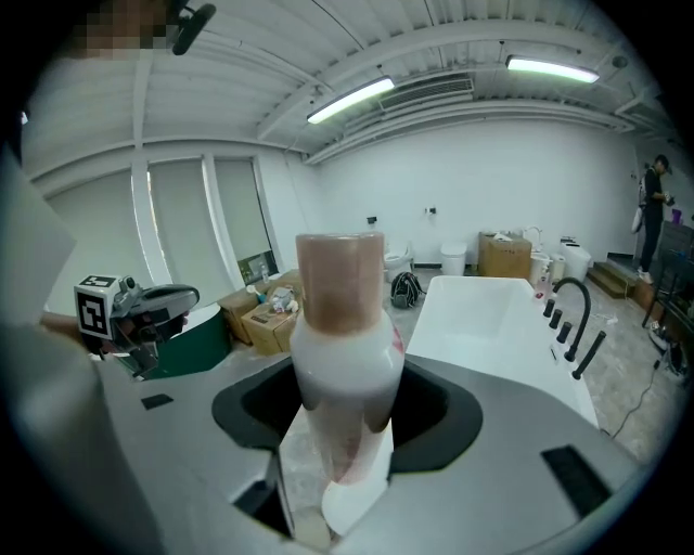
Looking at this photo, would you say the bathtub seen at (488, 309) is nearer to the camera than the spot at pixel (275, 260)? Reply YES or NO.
YES.
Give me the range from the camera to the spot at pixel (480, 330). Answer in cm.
105.3 cm.
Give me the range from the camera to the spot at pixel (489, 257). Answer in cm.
179.1 cm.
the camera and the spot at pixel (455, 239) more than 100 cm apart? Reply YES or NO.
YES.
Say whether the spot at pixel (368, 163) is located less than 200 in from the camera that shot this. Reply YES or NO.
YES.
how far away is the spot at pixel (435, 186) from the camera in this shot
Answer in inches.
95.3 in.
